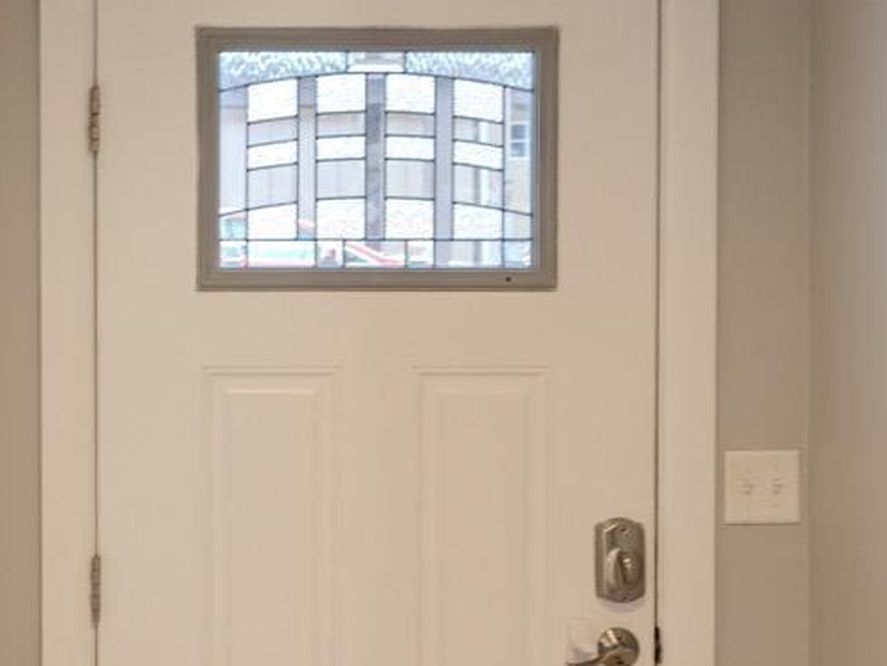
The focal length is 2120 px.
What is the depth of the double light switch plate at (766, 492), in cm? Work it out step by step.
Edges: (722, 487), (801, 487)
True size ≈ 13.2 cm
Size in pixels = 801 - 722 = 79 px
Distance from the camera = focal length × true size / size in pixels = 2120 × 13.2 / 79 = 354.2 cm
